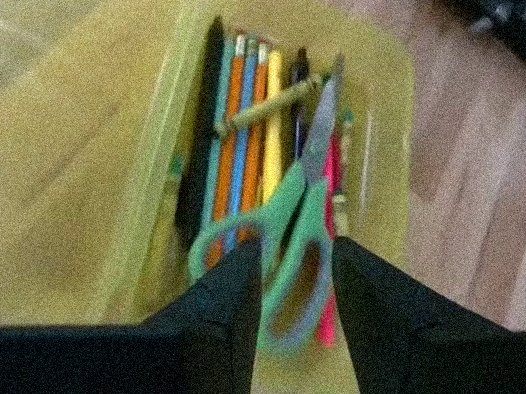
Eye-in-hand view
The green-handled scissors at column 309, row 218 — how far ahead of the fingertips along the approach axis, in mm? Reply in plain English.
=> The gripper's remaining advance to be level with the green-handled scissors at column 309, row 218 is 91 millimetres.
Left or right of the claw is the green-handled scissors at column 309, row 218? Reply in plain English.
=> The green-handled scissors at column 309, row 218 lies to the gripper's right.
